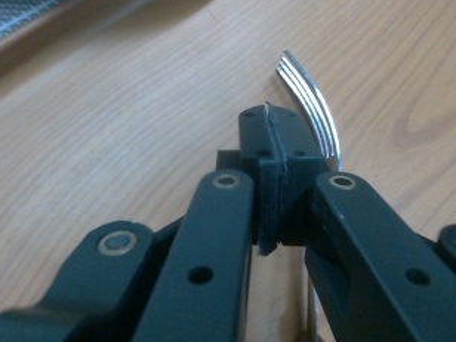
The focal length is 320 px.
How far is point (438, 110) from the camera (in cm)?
15.4
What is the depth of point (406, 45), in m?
0.154
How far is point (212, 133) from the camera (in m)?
0.122
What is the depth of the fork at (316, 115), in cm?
13.4
